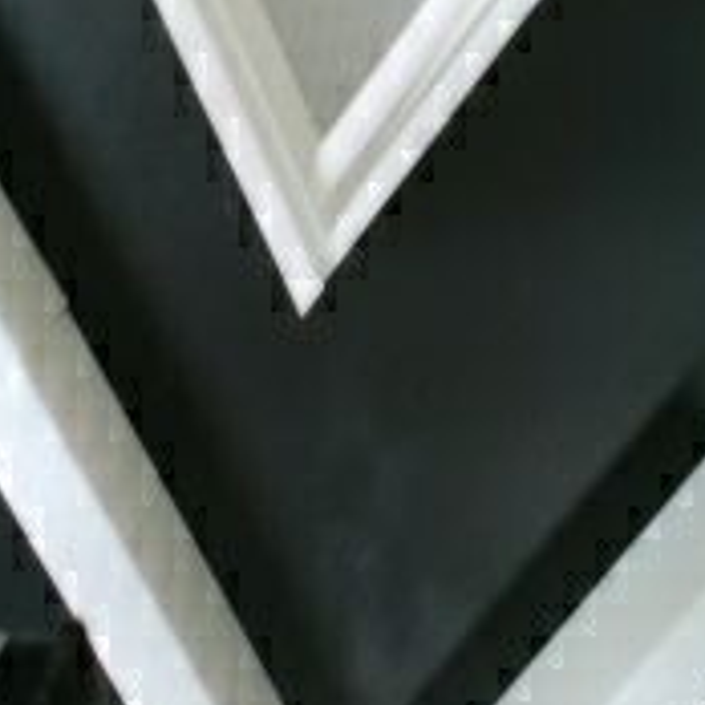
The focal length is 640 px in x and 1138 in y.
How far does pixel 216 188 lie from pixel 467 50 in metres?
0.091

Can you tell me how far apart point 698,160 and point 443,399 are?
88 millimetres

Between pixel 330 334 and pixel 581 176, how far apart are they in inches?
3.26

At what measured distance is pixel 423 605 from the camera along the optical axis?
0.723ft

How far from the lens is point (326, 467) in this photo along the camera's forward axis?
21.3cm

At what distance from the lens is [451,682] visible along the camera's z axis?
0.739ft

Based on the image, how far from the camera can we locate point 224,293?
0.203 m

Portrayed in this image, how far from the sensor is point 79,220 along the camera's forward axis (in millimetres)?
200

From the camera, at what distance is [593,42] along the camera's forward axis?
18.8cm

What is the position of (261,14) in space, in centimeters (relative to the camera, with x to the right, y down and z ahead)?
(-2.6, -5.5, 18.6)

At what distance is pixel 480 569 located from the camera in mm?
218

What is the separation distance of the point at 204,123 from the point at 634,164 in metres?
0.131

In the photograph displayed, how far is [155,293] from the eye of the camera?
0.668 ft

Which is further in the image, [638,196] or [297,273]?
[638,196]

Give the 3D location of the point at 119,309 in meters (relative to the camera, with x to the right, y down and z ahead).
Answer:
(-0.073, -0.008, 0.205)

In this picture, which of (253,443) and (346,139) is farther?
(253,443)

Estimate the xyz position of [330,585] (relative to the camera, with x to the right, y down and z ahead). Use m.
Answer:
(-0.008, 0.045, 0.220)

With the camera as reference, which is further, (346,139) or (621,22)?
(621,22)

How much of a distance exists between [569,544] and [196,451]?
12.6cm

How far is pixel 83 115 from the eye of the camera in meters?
0.195
